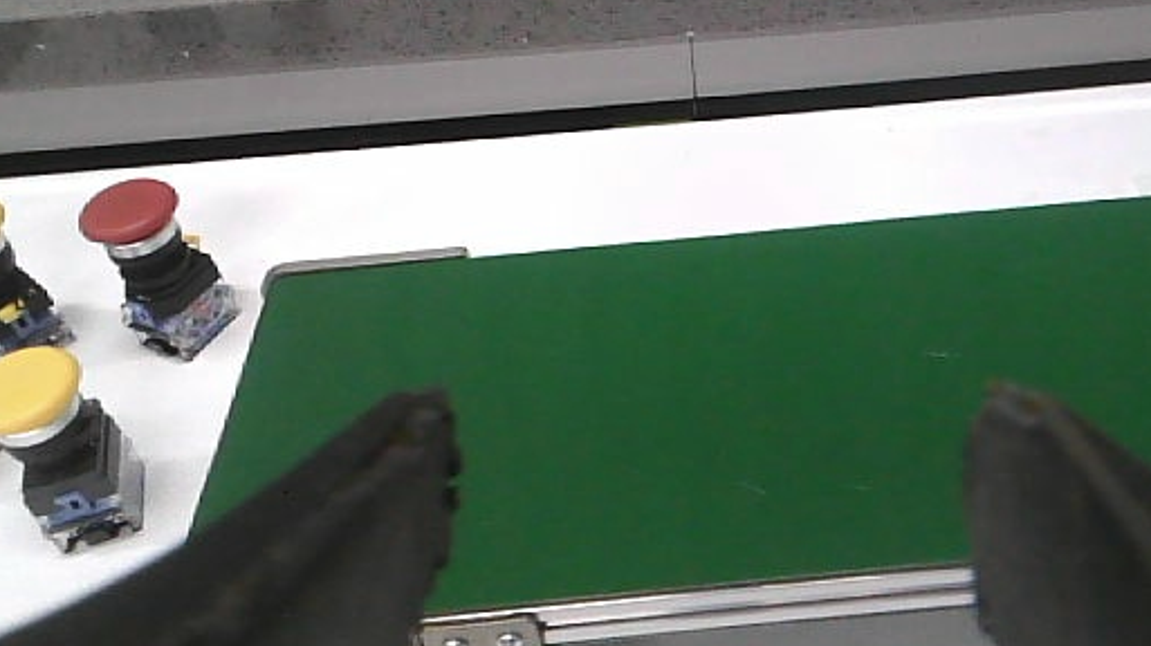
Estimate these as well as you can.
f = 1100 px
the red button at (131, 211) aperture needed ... 3.7 cm
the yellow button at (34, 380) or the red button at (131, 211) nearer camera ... the yellow button
